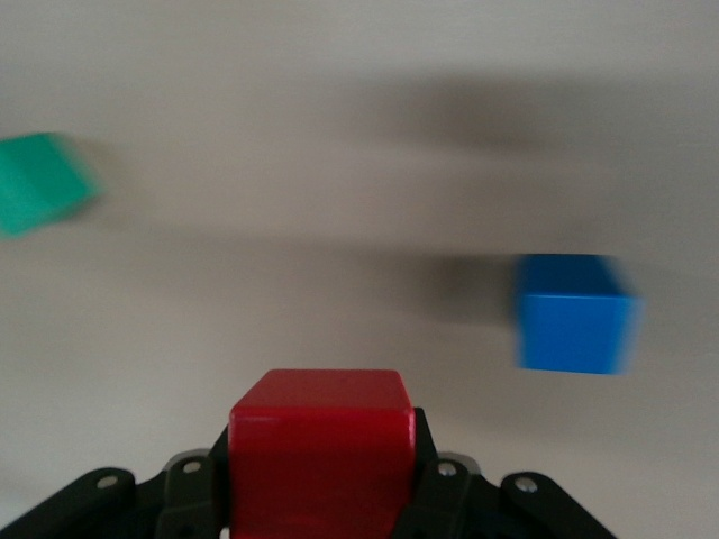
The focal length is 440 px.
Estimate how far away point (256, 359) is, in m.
0.352
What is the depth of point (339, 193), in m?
0.272
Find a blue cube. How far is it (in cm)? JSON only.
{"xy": [573, 312], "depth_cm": 21.8}
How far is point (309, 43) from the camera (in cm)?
23.7
